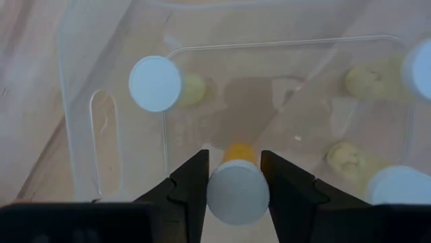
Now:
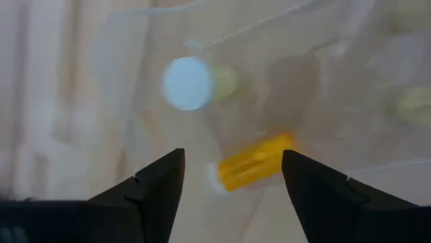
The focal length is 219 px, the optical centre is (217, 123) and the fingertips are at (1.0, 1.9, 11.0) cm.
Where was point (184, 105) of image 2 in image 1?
[148, 106]
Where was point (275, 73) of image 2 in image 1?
[237, 92]
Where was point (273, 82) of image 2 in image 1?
[231, 99]
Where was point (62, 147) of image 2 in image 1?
out of view
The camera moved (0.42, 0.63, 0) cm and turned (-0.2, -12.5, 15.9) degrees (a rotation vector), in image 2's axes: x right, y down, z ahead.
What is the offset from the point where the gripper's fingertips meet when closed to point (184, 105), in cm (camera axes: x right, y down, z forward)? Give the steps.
Same point in image 1: (148, 106)
Lens distortion: small
With the camera's turn undone = (148, 106) rotated by (0.2, 12.5, -15.9) degrees = (195, 118)
Shift in y = 118 − 105 = 13 px
Pixels from centre = 118 − 123 = -5 px
Depth = (focal length × move down − pixels from centre × move ahead) / shift = (219 × 0.63 − (-5) × 0) / 13 = (137.97 − 0) / 13 = 137.97 / 13 = 10.6 cm
Right of the camera = (x − centre x) × depth / focal length = (184 − 217) × 10.6 / 219 = -1.6 cm
Down from the camera = (y − centre y) × depth / focal length = (105 − 123) × 10.6 / 219 = -0.9 cm
Offset = (right, down, depth) − fingertips = (-1.6, -0.9, 10.6) − (1.0, 1.9, 11.0) = (-2.6, -2.8, -0.4) cm
Between the fingers? no
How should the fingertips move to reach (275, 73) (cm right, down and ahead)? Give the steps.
Same point in image 1: (237, 92)
Lens distortion: small
With the camera's turn undone = (237, 92) rotated by (0.2, 12.5, -15.9) degrees = (276, 79)
Shift in y = 79 − 73 = 6 px, too small to triangulate
Estimated depth ≈ 15.9 cm
Right of the camera = (x − centre x) × depth / focal length = (275 − 217) × 15.9 / 219 = 4.2 cm
Down from the camera = (y − centre y) × depth / focal length = (73 − 123) × 15.9 / 219 = -3.6 cm
Offset = (right, down, depth) − fingertips = (4.2, -3.6, 15.9) − (1.0, 1.9, 11.0) = (3.2, -5.5, 4.9) cm
Between the fingers? no
